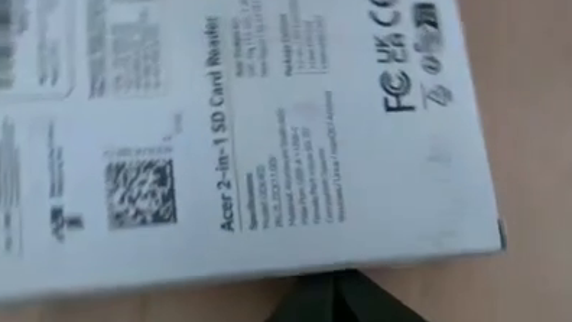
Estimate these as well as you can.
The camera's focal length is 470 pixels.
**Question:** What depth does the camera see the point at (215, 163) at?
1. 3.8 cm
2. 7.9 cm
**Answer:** 2

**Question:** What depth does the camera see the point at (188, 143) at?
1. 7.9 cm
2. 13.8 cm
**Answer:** 1

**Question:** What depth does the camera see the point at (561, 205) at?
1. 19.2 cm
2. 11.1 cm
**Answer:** 2

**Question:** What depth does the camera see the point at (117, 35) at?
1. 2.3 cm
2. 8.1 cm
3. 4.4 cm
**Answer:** 2

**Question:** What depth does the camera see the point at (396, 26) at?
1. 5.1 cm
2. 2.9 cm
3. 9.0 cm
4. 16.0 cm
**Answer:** 3

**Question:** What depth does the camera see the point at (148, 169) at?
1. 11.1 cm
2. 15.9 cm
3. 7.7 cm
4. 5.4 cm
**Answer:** 3

